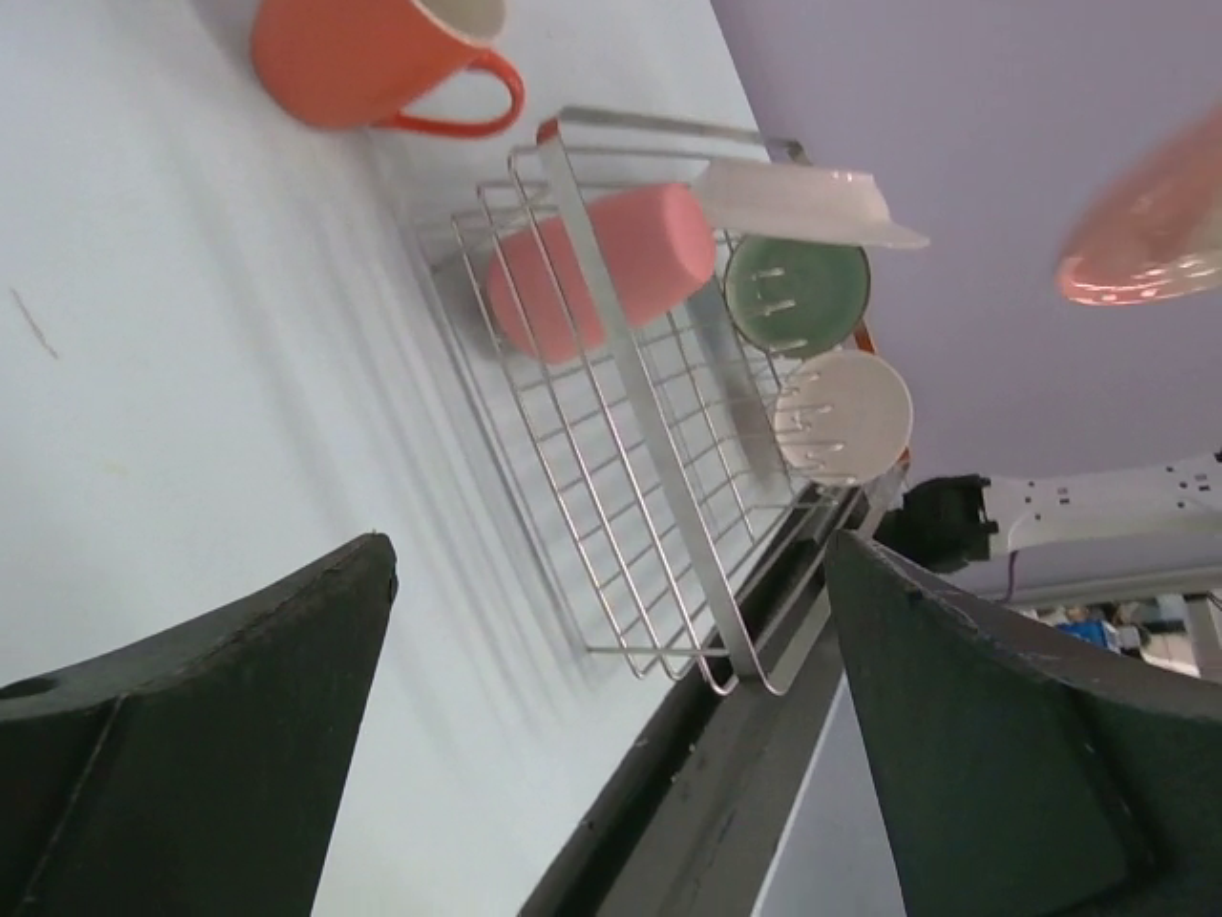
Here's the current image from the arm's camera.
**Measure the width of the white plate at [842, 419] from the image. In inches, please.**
4.4 inches

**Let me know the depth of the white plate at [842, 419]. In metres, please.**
0.635 metres

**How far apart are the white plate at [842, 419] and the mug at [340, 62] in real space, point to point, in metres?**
0.466 metres

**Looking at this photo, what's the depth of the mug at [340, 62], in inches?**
12.3 inches

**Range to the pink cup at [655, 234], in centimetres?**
35.1 centimetres

